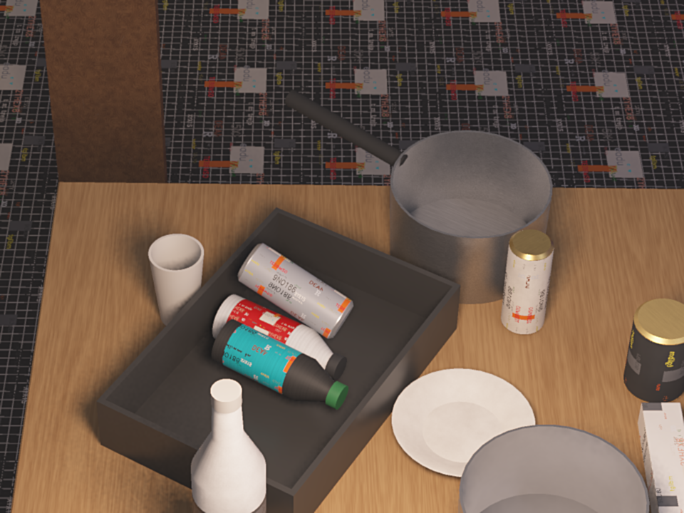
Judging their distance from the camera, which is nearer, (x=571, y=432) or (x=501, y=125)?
(x=571, y=432)

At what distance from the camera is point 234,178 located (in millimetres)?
3808

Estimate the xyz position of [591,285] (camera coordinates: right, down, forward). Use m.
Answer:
(0.312, 0.036, 2.468)

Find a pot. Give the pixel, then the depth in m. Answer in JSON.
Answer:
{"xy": [454, 199], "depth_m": 2.572}

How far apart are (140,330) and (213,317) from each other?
3.56 inches

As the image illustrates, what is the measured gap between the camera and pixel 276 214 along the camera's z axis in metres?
2.439

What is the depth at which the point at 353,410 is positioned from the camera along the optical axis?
2305 mm

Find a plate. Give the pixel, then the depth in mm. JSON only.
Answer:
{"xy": [456, 416], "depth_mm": 2300}

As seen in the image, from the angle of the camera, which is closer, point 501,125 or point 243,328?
point 243,328

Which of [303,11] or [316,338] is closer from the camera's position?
[316,338]

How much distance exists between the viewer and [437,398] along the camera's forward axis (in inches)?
91.11

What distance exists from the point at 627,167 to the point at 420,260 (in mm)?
1522

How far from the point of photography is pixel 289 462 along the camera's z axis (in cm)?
224.6

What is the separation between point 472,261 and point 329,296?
195 mm

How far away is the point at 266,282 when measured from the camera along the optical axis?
2306 mm

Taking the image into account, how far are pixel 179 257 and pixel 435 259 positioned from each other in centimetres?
31.0

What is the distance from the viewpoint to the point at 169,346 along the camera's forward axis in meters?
2.311

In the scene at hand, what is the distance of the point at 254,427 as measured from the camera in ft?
7.491

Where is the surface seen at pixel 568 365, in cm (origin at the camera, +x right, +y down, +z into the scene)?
(27.3, 13.1, 236.9)
